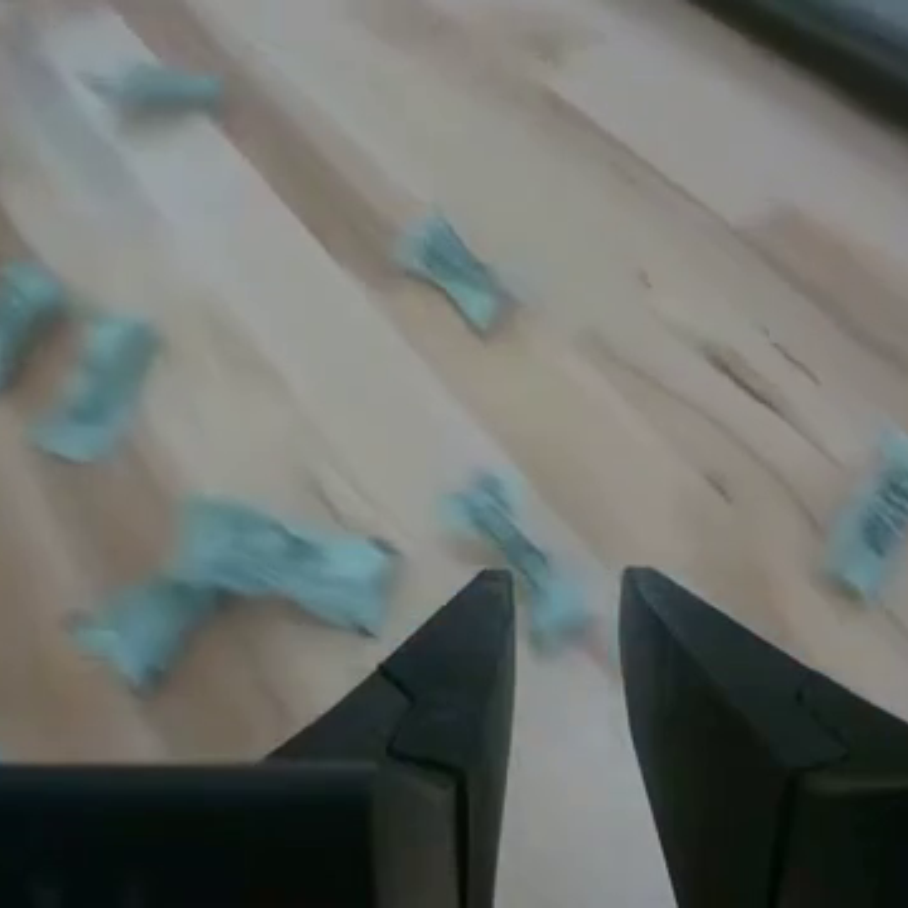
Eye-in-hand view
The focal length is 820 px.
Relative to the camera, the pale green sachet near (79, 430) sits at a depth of 27.7 cm.
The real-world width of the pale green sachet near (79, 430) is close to 2.5 cm.
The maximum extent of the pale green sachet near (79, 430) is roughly 5.6 cm.
